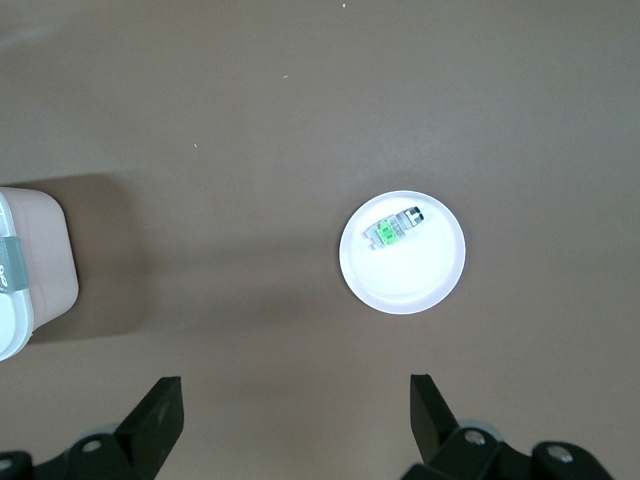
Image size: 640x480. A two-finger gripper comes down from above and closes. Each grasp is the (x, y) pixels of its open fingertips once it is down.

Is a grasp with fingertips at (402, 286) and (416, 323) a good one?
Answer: Yes

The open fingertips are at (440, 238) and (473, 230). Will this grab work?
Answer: Yes

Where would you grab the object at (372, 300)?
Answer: [[352, 299], [368, 283]]

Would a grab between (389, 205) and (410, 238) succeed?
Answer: Yes

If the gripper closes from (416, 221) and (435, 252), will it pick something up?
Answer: No

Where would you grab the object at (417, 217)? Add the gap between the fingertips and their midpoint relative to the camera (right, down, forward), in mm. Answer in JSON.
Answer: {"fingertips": [[384, 209], [403, 241]], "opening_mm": 56, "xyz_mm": [106, -24, 573]}

